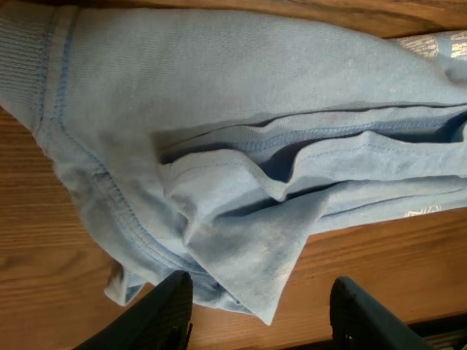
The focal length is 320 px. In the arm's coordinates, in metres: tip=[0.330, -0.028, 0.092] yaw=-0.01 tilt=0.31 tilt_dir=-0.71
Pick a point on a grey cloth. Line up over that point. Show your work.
Grey cloth: pixel (244, 131)
Where the gripper would land: (227, 158)
Offset right in the picture ≈ 0.010 m
Offset up in the picture ≈ 0.007 m
Picture right, in the arm's axes = (cos(yaw), sin(yaw)) = (cos(-0.01), sin(-0.01)) = (1.000, -0.010)
Picture up, in the arm's axes = (-sin(yaw), cos(yaw)) = (0.010, 1.000)
Move = offset right × picture right + offset up × picture up = 0.010 × (1.000, -0.010) + 0.007 × (0.010, 1.000) = (0.010, 0.007) m
Target = tip + move = (0.330, -0.028) + (0.010, 0.007) = (0.340, -0.021) m
Length of the move = √(0.010² + 0.007²) = 0.012 m
Lined up to begin with (within 0.02 m)? 0.012 < 0.02, so yes
